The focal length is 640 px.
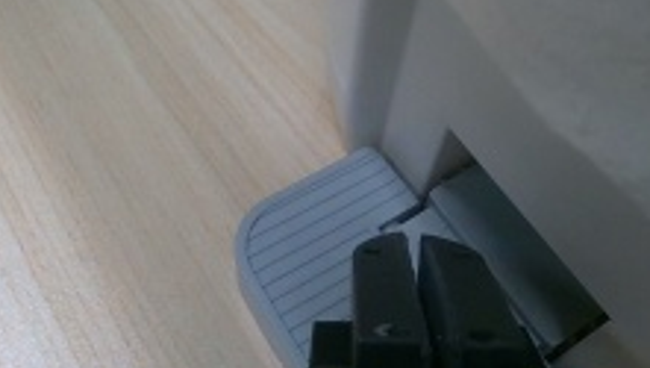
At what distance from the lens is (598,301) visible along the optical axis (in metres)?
0.081

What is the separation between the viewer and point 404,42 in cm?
10.3

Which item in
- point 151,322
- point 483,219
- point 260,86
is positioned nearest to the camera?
point 483,219

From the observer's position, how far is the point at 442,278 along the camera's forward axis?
0.272 ft

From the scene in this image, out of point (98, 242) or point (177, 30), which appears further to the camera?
point (177, 30)

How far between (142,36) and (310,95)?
4.2 cm

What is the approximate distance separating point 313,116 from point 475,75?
0.064m

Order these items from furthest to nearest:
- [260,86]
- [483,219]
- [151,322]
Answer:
1. [260,86]
2. [151,322]
3. [483,219]

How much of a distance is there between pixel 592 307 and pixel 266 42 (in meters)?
0.104

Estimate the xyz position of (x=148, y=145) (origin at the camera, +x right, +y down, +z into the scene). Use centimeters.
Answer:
(-3.8, -0.8, 14.0)

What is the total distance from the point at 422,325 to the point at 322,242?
3.2 centimetres

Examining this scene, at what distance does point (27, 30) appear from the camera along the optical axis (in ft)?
0.503

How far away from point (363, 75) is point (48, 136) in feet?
0.228

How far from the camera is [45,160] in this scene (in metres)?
0.135

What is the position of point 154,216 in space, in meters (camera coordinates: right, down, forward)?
(-0.034, 0.007, 0.130)

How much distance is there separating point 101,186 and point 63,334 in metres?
0.032

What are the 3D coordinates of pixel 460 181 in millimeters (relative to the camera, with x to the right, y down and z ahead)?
(21, 0, 100)

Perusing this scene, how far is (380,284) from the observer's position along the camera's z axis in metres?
0.084

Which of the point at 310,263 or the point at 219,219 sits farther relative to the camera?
the point at 219,219

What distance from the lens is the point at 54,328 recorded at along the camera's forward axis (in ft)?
0.381

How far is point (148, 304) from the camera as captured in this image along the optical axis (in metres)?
0.120

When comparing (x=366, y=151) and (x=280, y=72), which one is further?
(x=280, y=72)

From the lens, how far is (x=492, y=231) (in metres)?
0.094
